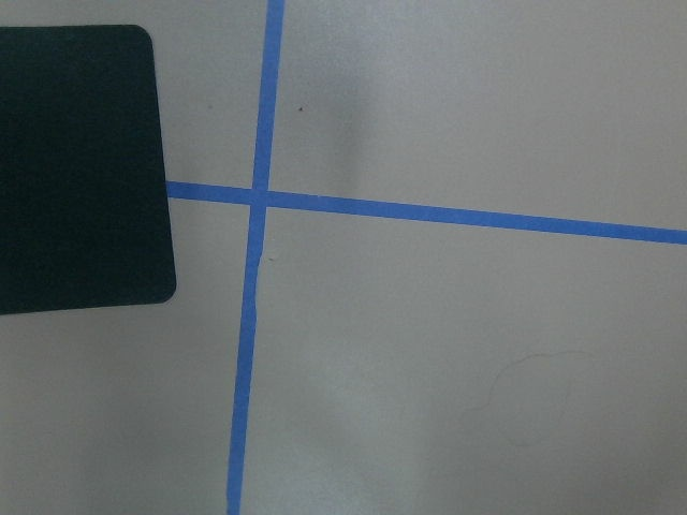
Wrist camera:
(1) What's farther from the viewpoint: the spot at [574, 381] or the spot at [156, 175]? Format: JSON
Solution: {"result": "spot at [574, 381]"}
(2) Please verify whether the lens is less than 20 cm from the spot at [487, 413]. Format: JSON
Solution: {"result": false}
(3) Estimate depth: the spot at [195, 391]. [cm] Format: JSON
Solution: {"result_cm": 32.1}
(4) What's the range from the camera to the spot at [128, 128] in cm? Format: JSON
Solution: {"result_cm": 29.2}
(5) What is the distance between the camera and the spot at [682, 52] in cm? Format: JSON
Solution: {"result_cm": 33.7}
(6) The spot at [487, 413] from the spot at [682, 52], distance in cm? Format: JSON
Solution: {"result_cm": 28.4}
